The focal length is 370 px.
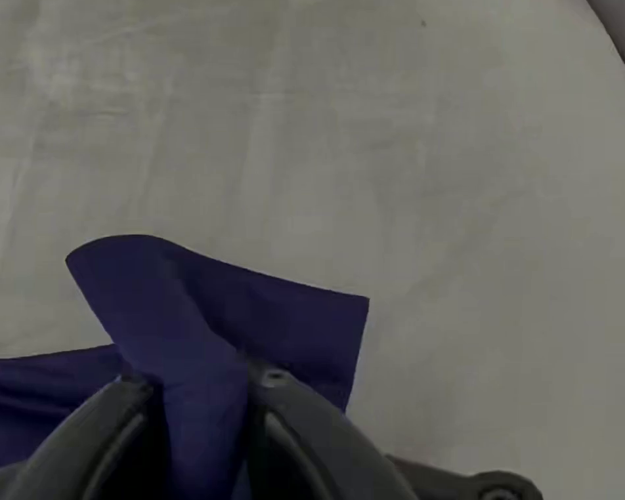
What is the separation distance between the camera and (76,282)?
105mm

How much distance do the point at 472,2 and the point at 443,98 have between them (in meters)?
0.11

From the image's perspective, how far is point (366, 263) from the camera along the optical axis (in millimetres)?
131

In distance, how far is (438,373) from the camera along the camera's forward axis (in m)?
0.13

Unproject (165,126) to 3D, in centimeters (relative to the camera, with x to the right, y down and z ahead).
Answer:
(-5.4, -4.7, 12.7)

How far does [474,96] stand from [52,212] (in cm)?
19.6

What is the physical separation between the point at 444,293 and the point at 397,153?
5.7cm

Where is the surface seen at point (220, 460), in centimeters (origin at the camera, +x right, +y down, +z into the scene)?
(-1.8, 5.0, 7.8)

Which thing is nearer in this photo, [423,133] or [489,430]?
[489,430]

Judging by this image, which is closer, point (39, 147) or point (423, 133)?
point (39, 147)

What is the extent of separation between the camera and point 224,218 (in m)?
0.12

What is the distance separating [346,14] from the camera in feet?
0.55

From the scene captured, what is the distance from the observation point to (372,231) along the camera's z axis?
0.14 meters

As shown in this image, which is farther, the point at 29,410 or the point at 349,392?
the point at 349,392

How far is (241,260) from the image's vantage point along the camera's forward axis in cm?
12.1

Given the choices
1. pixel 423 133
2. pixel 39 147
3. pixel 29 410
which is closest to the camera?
pixel 29 410

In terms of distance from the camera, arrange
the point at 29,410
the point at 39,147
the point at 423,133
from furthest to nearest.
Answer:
1. the point at 423,133
2. the point at 39,147
3. the point at 29,410

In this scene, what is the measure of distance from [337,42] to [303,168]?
7.2 centimetres

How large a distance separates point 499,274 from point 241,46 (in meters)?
0.14

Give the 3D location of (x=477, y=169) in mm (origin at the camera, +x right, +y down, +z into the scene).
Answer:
(74, -32, 156)

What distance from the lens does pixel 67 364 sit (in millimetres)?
97

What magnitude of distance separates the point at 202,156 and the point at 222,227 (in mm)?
28

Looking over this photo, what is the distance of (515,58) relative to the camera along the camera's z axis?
0.626 ft
